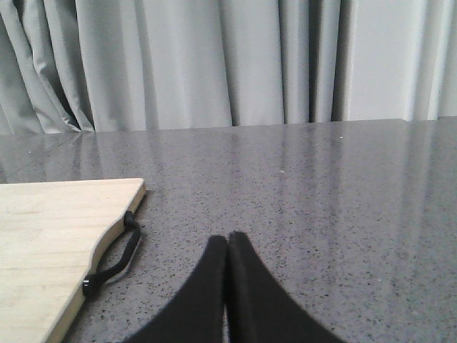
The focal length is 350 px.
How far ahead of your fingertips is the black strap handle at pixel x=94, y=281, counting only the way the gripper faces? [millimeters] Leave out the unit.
114
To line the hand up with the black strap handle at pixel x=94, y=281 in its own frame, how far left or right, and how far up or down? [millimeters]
99 left and 100 down
